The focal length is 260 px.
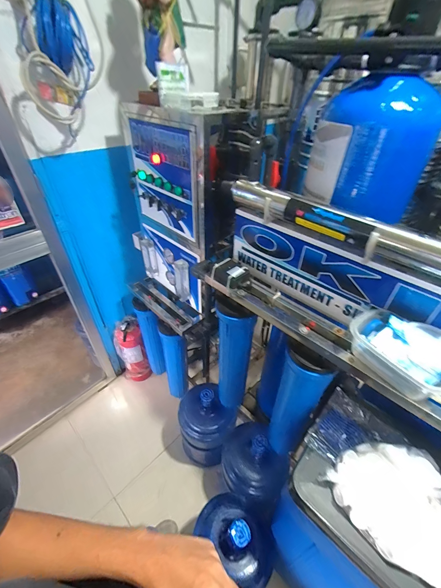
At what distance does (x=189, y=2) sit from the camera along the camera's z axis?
0.903 meters

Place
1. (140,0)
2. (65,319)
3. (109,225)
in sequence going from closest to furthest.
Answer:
(140,0) → (109,225) → (65,319)

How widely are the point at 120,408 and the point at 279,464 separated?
99.6 centimetres

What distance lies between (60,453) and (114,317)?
0.766 metres

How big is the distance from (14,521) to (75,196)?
95.9 cm

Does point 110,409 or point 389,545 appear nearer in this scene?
point 389,545

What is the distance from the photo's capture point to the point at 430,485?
1.698ft

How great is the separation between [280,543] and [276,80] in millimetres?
1577

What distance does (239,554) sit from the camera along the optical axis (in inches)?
29.78

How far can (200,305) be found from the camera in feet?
3.366

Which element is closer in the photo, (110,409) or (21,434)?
(21,434)

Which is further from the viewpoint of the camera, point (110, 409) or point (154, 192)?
point (110, 409)

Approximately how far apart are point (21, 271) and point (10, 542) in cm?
179.6

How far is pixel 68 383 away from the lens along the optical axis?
5.075 feet

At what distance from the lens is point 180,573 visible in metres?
0.295

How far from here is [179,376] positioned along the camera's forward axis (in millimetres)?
1309

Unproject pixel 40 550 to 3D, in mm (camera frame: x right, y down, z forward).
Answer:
(-209, 298, 306)

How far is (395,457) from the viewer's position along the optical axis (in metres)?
0.549

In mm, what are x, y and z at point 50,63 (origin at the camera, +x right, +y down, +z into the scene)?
(-444, -602, 688)

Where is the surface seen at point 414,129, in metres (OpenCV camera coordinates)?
(0.373, -0.317, 0.506)

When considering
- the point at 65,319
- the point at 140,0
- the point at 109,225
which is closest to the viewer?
the point at 140,0

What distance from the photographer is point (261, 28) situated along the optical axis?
0.850 metres

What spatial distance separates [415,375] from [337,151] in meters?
0.450
